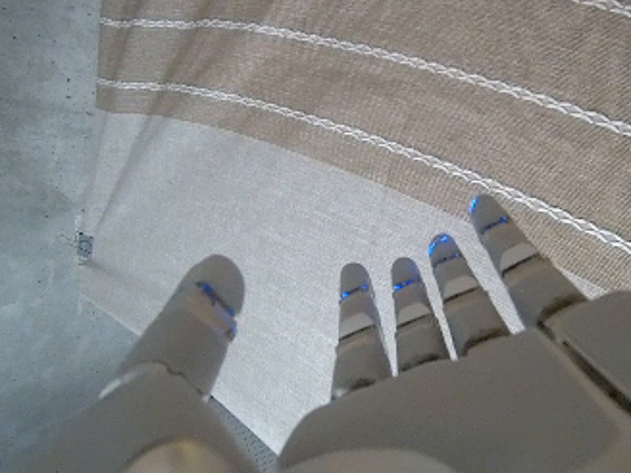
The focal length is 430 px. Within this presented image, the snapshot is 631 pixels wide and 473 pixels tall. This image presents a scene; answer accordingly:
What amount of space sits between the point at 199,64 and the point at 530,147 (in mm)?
588

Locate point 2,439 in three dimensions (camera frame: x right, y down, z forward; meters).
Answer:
(-0.788, 0.492, 1.308)

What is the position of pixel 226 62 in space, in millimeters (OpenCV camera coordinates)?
(-138, -266, 782)

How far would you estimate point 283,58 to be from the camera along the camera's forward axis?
710 mm

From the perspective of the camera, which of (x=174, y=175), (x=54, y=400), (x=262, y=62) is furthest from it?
(x=54, y=400)

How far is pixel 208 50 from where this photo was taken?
2.641 feet

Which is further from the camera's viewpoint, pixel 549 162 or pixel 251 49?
pixel 251 49

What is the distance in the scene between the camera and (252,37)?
74.0 cm

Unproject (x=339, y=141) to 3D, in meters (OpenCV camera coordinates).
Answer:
(0.041, -0.129, 0.652)

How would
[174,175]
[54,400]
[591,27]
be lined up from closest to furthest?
[591,27] → [174,175] → [54,400]

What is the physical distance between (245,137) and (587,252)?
56.2cm

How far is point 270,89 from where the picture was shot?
73.3cm

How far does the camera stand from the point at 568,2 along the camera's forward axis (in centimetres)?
44.9

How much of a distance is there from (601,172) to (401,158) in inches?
10.03

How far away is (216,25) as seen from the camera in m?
0.789

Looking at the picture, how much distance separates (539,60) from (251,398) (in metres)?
0.684

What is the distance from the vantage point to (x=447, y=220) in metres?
0.552

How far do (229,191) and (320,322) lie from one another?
272 mm

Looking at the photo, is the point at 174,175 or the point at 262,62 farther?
the point at 174,175

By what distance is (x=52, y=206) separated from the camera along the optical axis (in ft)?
3.702

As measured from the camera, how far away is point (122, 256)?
1.032 meters

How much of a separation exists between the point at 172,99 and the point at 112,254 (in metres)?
0.368
